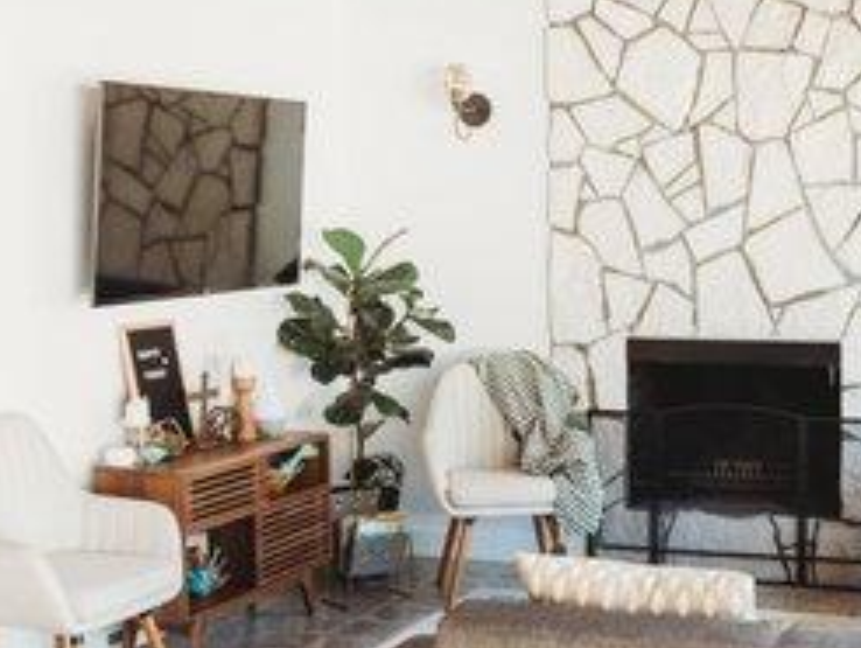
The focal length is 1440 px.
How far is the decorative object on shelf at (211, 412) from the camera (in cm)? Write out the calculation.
Endpoints: (211, 369), (212, 446)
True size: about 28.3 cm
Size in pixels = sqrt((212 - 211)^2 + (446 - 369)^2) = 77 px
Distance from the camera = focal length * true size / size in pixels = 1440 * 28.3 / 77 = 529.2 cm
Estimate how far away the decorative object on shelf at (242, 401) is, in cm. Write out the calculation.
Endpoints: (241, 361), (245, 443)
True size: about 29.9 cm
Size in pixels = sqrt((245 - 241)^2 + (443 - 361)^2) = 82 px
Distance from the camera = focal length * true size / size in pixels = 1440 * 29.9 / 82 = 525.1 cm
